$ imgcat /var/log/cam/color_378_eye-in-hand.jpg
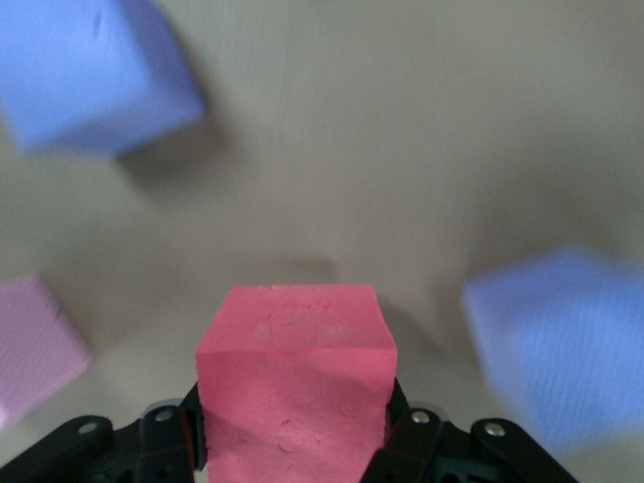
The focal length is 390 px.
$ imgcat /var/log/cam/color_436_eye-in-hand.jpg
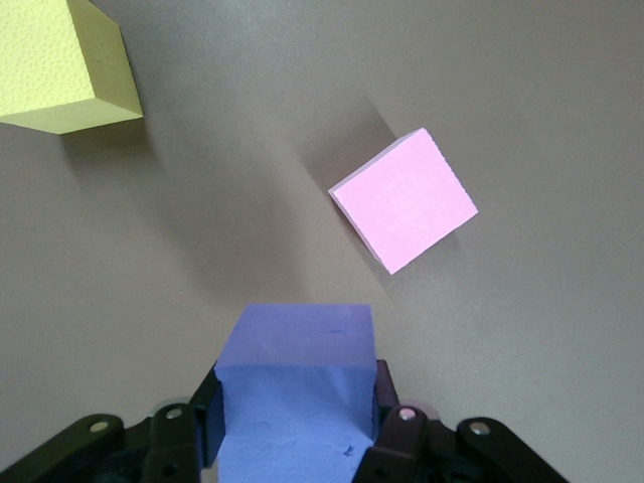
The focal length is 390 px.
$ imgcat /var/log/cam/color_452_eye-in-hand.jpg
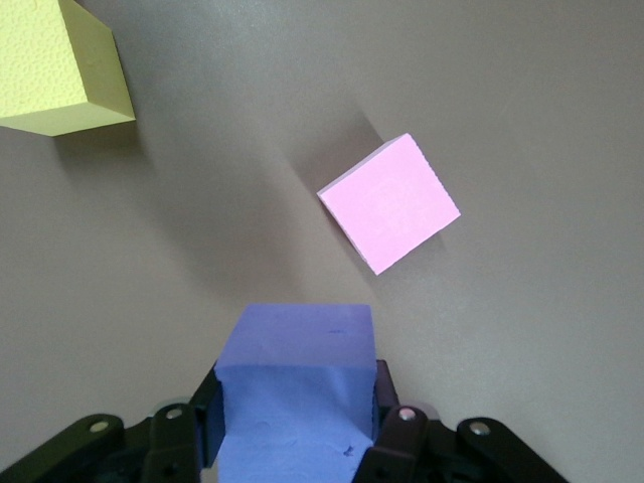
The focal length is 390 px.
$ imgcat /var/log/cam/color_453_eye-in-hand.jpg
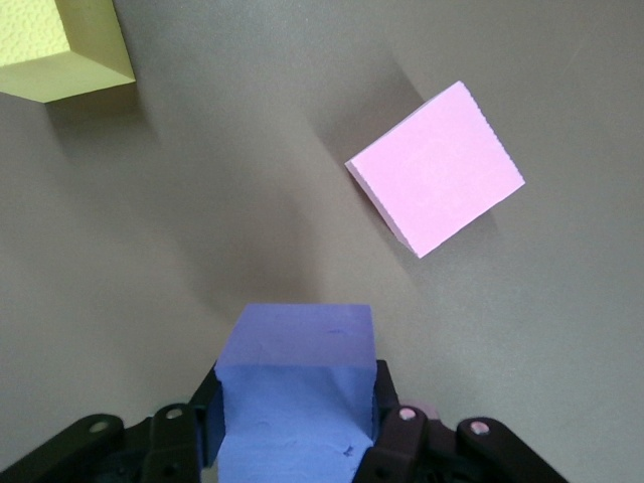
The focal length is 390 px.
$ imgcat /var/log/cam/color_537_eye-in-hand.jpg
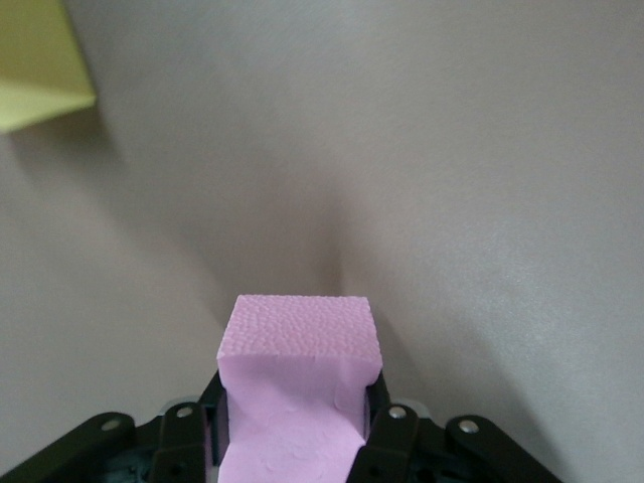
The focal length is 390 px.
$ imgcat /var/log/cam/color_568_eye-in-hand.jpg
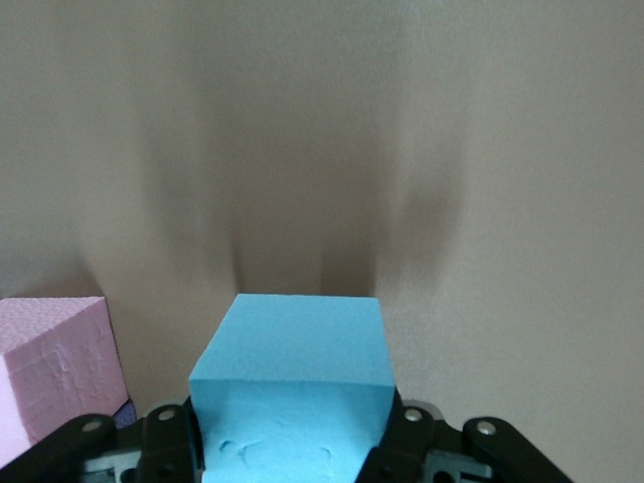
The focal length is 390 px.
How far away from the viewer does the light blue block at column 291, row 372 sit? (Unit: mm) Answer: 114
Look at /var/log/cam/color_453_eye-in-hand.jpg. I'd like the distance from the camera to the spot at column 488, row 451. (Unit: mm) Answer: 97
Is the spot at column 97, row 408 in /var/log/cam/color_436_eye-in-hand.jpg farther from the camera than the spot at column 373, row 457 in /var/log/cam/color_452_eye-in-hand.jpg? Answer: Yes
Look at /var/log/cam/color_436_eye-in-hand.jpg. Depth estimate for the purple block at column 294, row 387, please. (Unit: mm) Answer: 135
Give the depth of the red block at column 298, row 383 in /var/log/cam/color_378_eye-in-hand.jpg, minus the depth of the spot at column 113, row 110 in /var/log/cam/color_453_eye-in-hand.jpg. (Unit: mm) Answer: -124
